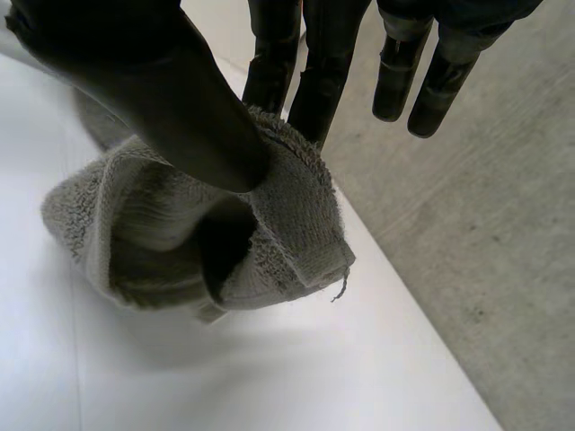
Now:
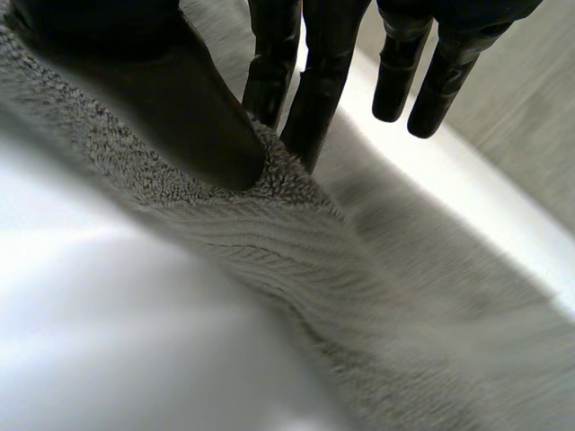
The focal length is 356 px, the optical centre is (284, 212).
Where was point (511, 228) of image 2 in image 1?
[376, 321]
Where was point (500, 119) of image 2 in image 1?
[398, 218]
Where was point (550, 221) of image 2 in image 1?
[422, 316]
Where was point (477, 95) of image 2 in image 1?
[384, 193]
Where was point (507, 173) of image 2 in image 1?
[397, 266]
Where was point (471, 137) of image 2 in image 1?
[374, 228]
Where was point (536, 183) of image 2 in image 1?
[418, 280]
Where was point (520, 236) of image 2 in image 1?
[382, 329]
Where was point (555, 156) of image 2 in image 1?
[434, 259]
